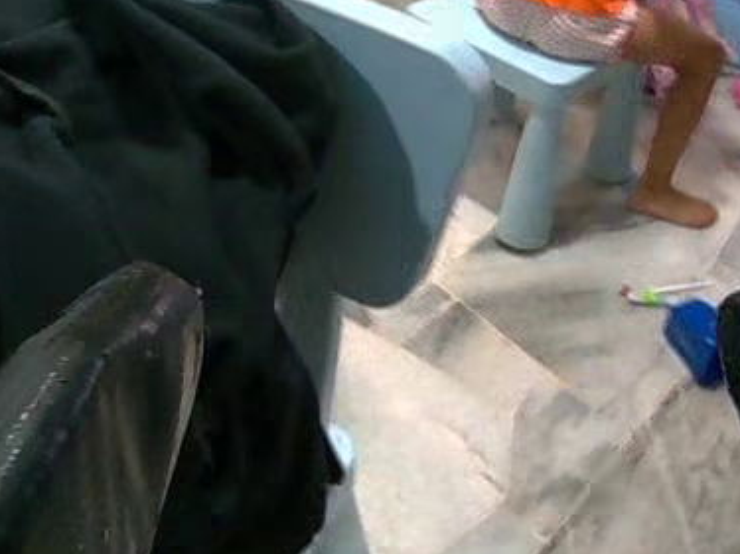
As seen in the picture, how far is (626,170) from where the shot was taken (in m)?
1.333

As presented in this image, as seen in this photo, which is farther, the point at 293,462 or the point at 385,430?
the point at 385,430

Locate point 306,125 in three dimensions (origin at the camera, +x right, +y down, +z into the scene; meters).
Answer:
(-0.029, -0.071, 0.374)

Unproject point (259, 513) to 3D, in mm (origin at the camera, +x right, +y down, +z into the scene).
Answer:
(-47, 101, 347)

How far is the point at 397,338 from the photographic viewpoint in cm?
110.0

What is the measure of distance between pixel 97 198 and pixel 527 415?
2.709ft

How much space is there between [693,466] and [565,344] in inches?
8.96

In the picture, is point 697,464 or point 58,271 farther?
point 697,464

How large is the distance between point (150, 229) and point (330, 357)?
0.822 feet

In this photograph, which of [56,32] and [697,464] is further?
[697,464]

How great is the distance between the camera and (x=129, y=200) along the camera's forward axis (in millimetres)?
290

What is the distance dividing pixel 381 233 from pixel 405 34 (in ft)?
0.354

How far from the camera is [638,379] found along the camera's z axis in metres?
1.064

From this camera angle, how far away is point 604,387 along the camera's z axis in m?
1.054

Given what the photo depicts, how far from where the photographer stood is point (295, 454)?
36.1 cm

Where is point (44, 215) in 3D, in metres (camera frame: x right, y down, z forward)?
(-0.103, -0.019, 0.258)

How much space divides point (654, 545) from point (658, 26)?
68.4 centimetres

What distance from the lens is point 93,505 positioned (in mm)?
71

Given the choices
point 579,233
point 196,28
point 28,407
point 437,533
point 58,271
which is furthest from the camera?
point 579,233

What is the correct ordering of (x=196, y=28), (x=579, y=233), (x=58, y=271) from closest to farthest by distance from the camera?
1. (x=58, y=271)
2. (x=196, y=28)
3. (x=579, y=233)

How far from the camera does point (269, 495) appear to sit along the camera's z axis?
34.8 centimetres

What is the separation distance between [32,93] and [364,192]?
0.580ft

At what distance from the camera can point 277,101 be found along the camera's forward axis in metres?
0.366
